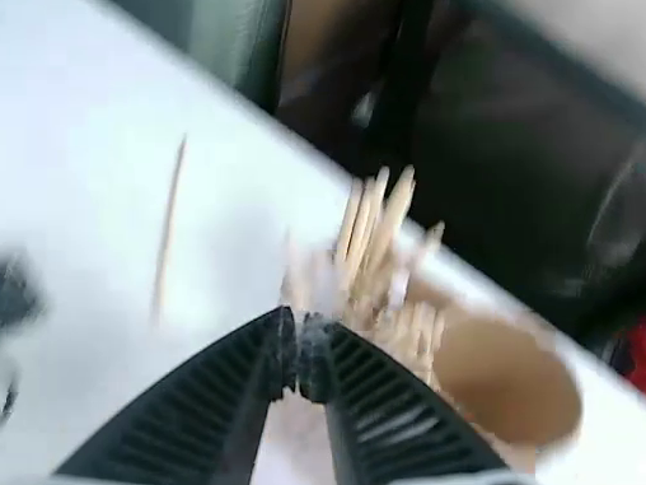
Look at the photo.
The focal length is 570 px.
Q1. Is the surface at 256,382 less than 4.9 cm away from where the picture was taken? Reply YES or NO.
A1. NO.

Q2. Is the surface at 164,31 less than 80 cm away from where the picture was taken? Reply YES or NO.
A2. NO.

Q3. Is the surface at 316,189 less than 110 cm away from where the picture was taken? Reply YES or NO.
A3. YES.

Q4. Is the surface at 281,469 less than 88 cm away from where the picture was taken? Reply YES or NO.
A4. YES.

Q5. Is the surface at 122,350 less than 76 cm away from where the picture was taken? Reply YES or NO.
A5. YES.

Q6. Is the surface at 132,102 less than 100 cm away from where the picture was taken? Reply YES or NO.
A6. YES.

